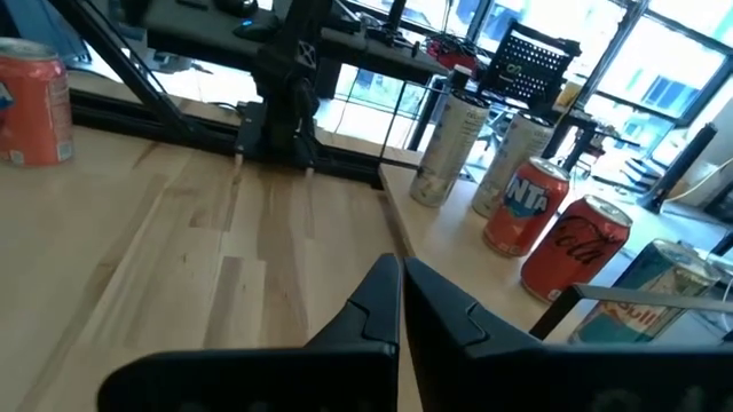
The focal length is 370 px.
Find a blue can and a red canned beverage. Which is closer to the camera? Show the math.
Blue can: pixel (668, 270), depth ~ 29.9 cm
Red canned beverage: pixel (586, 238), depth ~ 37.5 cm
Depths: 29.9 < 37.5
Closer to the camera: blue can
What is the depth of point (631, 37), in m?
3.683
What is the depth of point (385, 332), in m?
0.062
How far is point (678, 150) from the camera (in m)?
4.253
